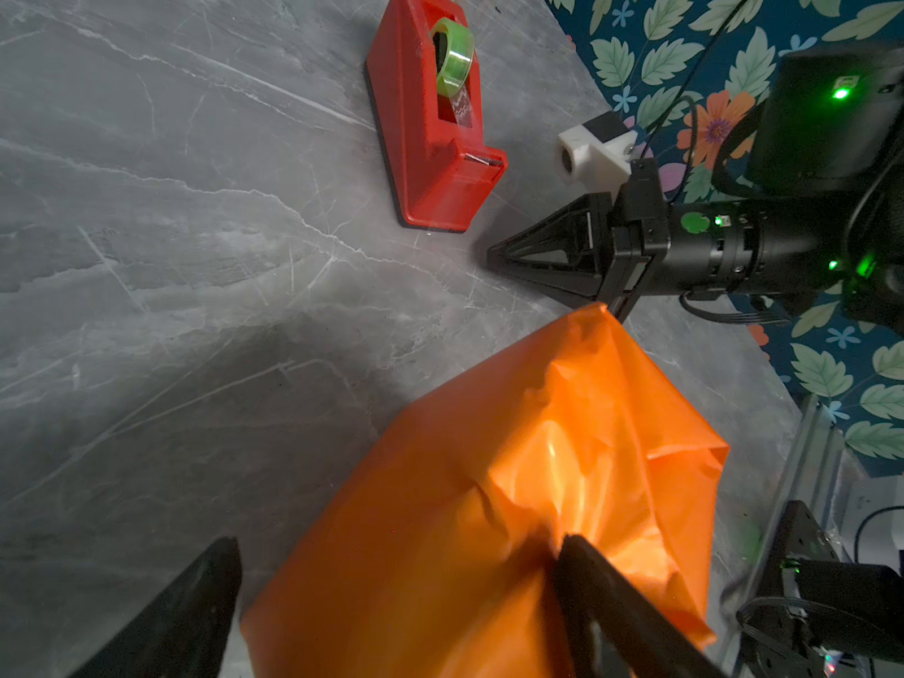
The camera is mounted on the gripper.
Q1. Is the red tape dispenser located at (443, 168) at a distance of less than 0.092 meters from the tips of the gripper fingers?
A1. no

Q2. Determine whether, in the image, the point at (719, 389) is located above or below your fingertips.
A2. above

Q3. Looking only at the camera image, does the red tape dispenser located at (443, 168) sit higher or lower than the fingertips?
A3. higher

